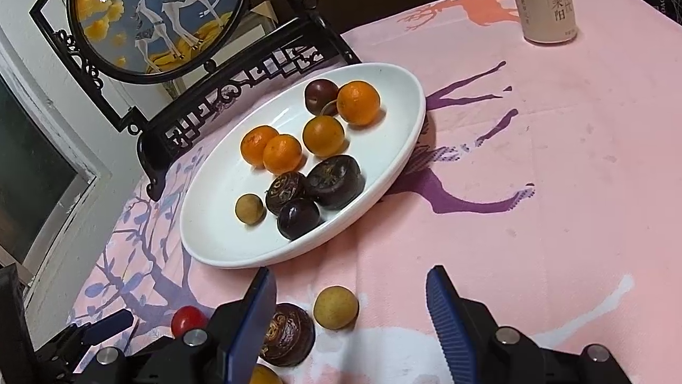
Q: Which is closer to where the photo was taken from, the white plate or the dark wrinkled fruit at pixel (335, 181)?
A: dark wrinkled fruit
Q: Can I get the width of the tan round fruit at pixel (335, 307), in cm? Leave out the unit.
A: 2.4
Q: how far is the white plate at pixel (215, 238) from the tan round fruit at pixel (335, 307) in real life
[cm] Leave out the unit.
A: 15.9
